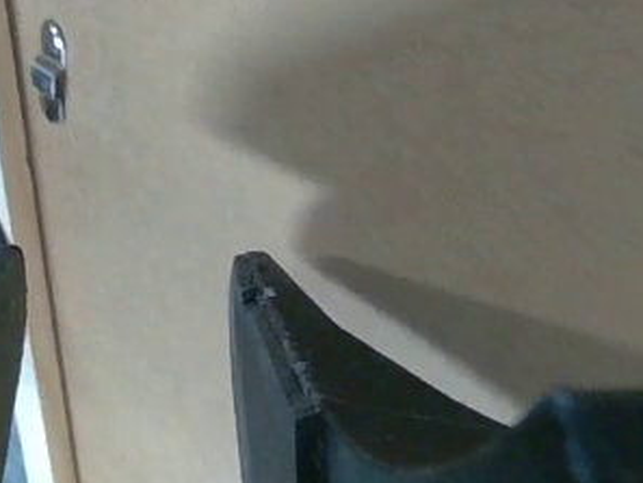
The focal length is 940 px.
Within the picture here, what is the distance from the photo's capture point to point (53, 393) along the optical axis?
0.244m

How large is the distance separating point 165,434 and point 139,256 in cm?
4.8

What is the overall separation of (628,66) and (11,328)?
0.085 m

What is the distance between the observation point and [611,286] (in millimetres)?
126

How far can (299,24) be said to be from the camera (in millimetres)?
138

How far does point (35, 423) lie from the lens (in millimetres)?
250

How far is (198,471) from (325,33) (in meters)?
0.118

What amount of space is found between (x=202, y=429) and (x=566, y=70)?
0.123 m

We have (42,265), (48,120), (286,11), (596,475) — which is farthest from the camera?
(42,265)

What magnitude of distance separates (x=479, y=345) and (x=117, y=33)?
0.082 metres

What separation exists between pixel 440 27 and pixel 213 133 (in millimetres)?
51

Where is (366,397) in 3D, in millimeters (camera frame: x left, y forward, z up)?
(-4, 88, -14)

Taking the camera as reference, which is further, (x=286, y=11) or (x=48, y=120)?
(x=48, y=120)

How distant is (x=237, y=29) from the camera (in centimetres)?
14.7

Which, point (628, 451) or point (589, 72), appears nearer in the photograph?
point (628, 451)

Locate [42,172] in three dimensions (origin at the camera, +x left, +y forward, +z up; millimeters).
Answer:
(63, 205, 15)

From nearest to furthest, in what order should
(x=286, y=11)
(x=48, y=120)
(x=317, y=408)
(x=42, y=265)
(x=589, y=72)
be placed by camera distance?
(x=317, y=408)
(x=589, y=72)
(x=286, y=11)
(x=48, y=120)
(x=42, y=265)

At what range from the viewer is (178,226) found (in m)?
0.180

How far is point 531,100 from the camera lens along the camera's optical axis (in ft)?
0.398

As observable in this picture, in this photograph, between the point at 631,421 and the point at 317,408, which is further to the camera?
the point at 317,408

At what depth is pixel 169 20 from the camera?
0.510 feet

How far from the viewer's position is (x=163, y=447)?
0.224 meters

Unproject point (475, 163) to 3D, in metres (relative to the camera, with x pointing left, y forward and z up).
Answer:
(-0.020, 0.131, 0.011)
